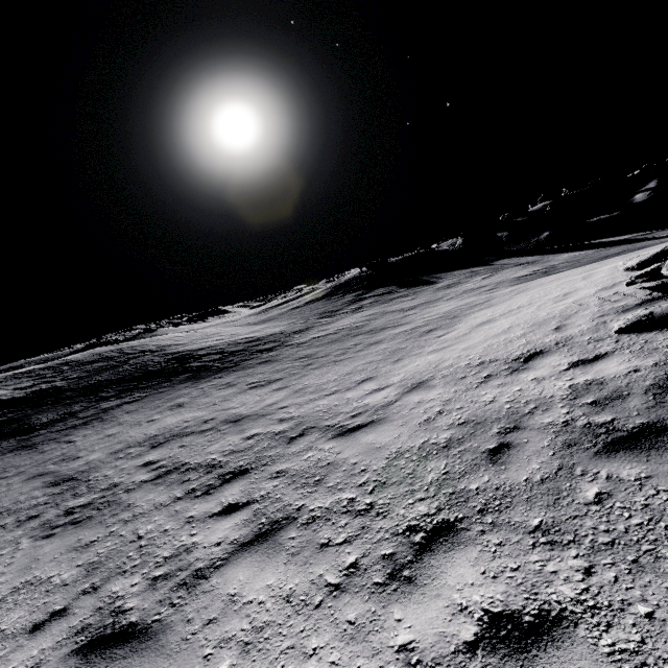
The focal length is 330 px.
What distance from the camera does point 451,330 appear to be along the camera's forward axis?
1095 cm

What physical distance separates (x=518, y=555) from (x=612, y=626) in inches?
27.9

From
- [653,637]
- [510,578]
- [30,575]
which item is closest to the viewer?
[653,637]

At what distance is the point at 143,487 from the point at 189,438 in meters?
2.05

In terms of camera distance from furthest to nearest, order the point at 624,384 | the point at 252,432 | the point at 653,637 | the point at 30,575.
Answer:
the point at 252,432, the point at 30,575, the point at 624,384, the point at 653,637

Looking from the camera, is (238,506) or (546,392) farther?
(238,506)

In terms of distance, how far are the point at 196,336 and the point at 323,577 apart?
27500 millimetres

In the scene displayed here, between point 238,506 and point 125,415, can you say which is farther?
point 125,415

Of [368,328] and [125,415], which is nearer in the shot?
[125,415]

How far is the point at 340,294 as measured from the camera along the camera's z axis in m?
31.5

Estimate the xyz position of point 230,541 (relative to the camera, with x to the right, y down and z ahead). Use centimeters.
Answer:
(-137, 273, 440)

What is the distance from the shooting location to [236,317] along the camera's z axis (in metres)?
51.9

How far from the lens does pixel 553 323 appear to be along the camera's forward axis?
284 inches

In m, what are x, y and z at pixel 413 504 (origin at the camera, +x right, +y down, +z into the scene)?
(0.91, 1.94, 3.81)

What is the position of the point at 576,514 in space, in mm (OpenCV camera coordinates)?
(2109, 1565, 2902)

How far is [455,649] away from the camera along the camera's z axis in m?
2.27

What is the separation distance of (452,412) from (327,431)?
8.58ft

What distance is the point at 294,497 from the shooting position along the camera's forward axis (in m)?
4.87

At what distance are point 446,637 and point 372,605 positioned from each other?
2.15 feet

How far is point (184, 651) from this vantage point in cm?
303

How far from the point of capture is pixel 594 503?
9.58 ft

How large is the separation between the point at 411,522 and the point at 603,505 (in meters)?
1.73

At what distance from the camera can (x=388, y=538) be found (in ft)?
11.4
